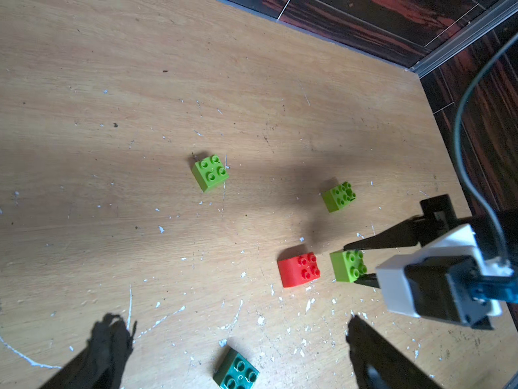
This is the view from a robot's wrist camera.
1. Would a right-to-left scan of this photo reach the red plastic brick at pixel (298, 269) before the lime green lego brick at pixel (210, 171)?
yes
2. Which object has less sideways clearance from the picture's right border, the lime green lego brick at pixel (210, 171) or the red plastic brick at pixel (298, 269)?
the red plastic brick
